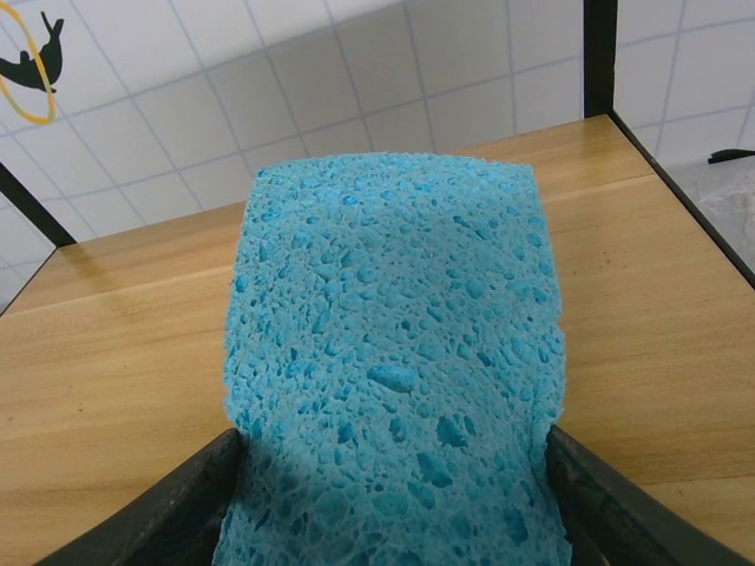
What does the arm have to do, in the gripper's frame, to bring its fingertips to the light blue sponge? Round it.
right 0 centimetres, then up 2 centimetres, then back 0 centimetres
